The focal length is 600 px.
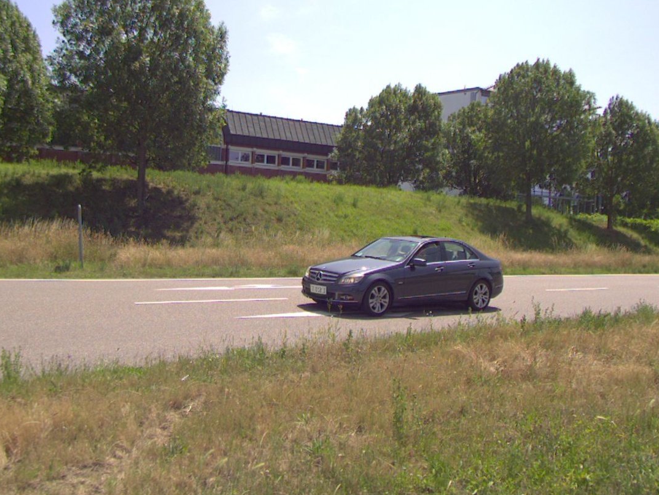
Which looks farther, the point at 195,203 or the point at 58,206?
the point at 195,203

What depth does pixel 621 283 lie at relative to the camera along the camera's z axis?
1989 centimetres

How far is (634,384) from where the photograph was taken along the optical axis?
5723 mm

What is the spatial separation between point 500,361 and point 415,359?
810 mm

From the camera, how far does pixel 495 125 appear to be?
41384 millimetres

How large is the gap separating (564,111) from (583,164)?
420 inches

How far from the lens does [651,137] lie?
1849 inches

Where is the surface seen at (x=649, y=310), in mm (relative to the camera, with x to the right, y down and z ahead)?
(5301, 1016, 11031)

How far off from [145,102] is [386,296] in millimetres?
16734

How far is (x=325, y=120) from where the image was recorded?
5513cm

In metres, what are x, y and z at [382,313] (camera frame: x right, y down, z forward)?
(0.90, 1.11, 10.83)

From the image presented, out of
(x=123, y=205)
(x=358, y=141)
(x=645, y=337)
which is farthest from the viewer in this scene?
(x=358, y=141)

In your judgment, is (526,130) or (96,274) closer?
(96,274)

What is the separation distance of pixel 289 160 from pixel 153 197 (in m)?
25.9

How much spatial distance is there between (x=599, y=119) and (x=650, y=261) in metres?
20.9

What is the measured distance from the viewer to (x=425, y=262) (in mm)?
12034

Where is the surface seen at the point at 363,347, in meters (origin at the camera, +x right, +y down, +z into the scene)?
(0.35, 1.03, 6.62)

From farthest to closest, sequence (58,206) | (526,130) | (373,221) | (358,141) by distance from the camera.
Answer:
(358,141) → (526,130) → (373,221) → (58,206)

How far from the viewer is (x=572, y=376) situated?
18.7 feet

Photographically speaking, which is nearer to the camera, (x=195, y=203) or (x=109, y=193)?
(x=109, y=193)

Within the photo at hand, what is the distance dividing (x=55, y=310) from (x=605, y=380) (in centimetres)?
730

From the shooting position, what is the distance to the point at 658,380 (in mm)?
5874

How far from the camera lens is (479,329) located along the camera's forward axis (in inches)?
338
